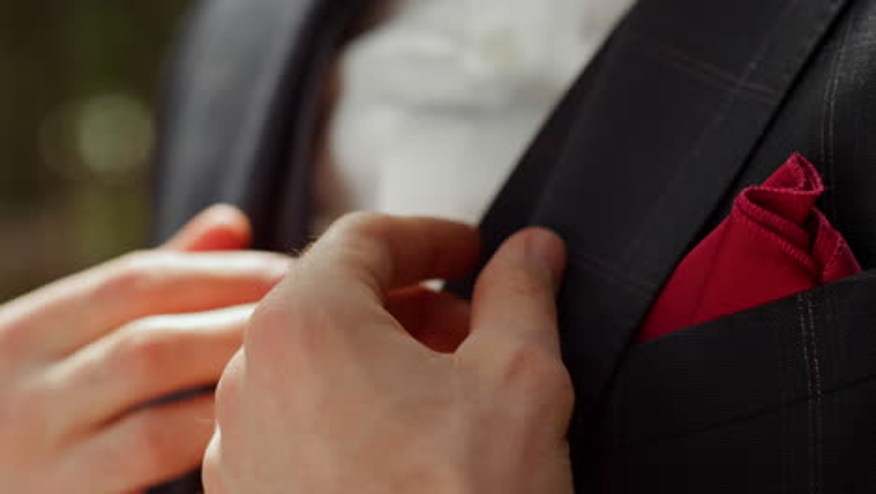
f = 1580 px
**Question:** How far would I have to move to get from the red pocket square @ (757, 255) to the spot at pixel (695, 330) in a straight line?
**Answer:** 3.2 cm

**Question:** between the spot at pixel (124, 285) and the red pocket square @ (757, 255) which is further from camera
**Answer:** the spot at pixel (124, 285)

**Question:** Checking: how far is the spot at pixel (815, 94) from the spot at pixel (811, 319)?
**Answer:** 8.0 cm

**Question:** What's the range from the camera to the spot at pixel (815, 94)?
**Answer:** 53.1 cm

**Question:** Guess how far the spot at pixel (811, 319) is from the lens.
**Answer:** 50.2 cm

**Question:** The spot at pixel (695, 330) is less than 40 cm from camera, true? Return a boolean.
**Answer:** false

